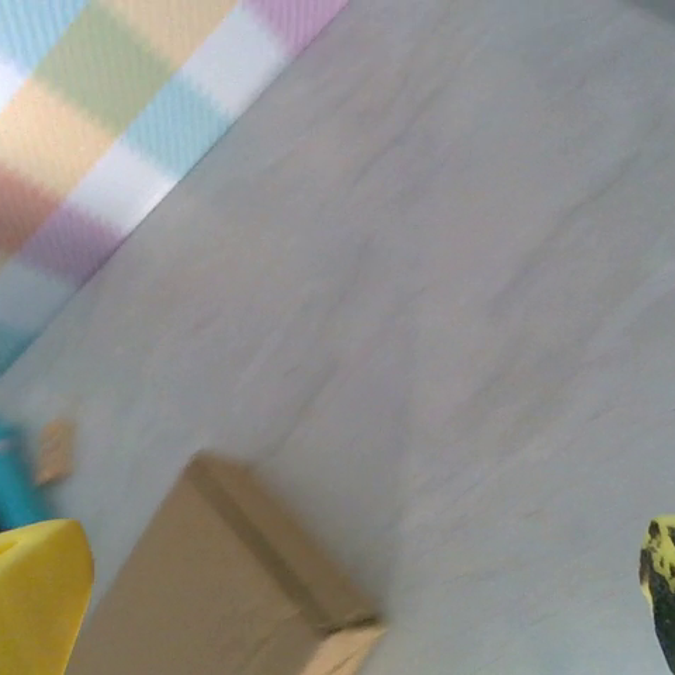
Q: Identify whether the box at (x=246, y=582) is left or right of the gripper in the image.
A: Left
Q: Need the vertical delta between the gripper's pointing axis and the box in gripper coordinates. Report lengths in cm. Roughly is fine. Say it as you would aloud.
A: Down nineteen centimetres
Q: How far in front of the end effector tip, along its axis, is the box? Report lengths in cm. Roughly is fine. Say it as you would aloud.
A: Fifteen centimetres
